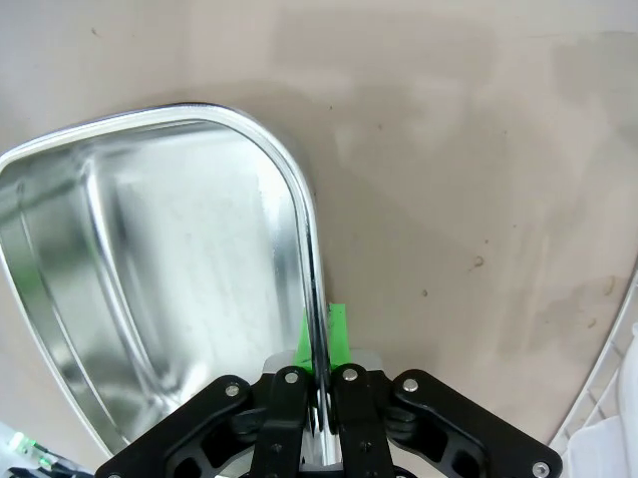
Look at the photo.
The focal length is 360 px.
camera range to point column 202, row 428: 0.082 m
point column 124, row 154 depth (from camera): 0.139 m
Euclidean point column 441, row 64–point column 457, row 409: 0.111 m
closer: point column 368, row 20 or point column 593, row 299: Point column 368, row 20
depth to point column 225, row 324: 0.166 m
point column 441, row 64 depth (from camera): 0.115 m
point column 457, row 409 z distance from camera: 0.085 m
